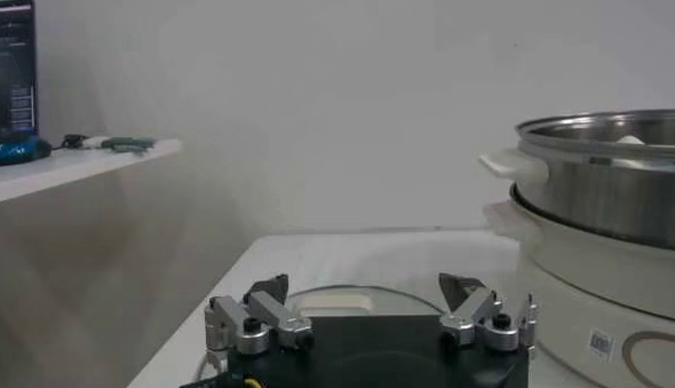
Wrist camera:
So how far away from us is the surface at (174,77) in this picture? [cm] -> 71.8 cm
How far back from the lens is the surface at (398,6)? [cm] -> 62.5 cm
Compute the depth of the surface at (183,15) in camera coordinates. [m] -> 0.684 m
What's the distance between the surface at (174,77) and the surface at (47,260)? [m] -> 0.541 m
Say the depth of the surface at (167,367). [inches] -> 16.1 in
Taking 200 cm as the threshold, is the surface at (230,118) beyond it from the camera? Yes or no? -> No
